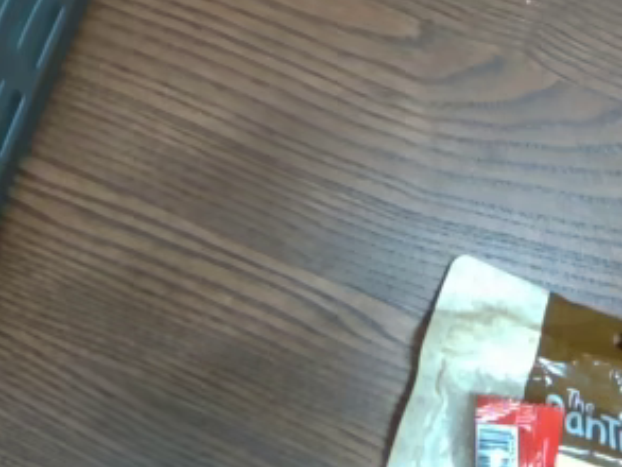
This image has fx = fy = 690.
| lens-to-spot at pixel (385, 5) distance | 30.5 cm |
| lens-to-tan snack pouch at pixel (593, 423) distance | 26.7 cm |
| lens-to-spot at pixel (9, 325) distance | 29.8 cm |
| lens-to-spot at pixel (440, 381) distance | 27.8 cm |
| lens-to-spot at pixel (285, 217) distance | 29.9 cm |
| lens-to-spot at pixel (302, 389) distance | 29.4 cm |
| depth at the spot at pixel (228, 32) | 30.5 cm |
